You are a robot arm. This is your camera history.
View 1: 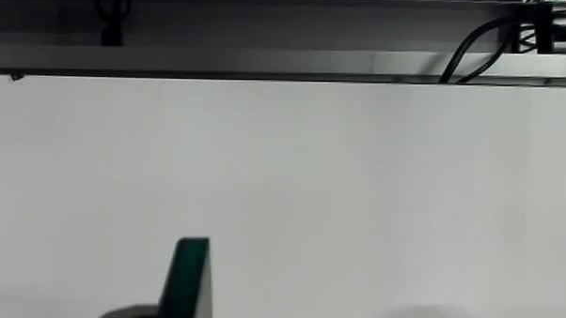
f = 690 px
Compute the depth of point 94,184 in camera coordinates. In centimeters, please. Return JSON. {"estimate_cm": 60.2}
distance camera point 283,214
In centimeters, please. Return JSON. {"estimate_cm": 61.6}
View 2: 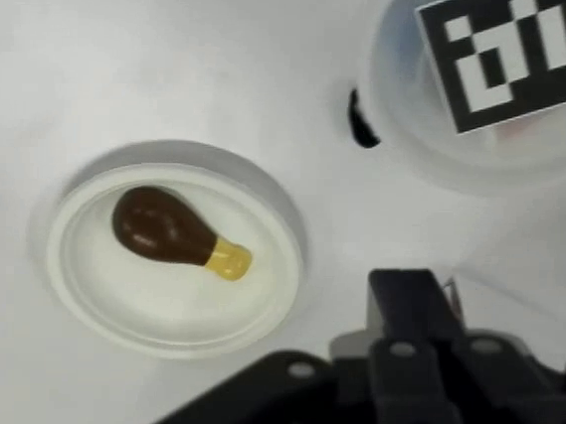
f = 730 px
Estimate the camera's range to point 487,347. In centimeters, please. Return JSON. {"estimate_cm": 12.8}
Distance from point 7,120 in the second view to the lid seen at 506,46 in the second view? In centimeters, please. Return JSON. {"estimate_cm": 25.7}
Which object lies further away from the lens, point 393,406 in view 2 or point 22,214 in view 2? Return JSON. {"estimate": "point 22,214 in view 2"}
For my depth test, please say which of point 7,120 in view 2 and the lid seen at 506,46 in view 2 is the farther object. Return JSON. {"estimate": "point 7,120 in view 2"}
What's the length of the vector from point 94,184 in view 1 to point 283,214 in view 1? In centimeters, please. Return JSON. {"estimate_cm": 17.0}
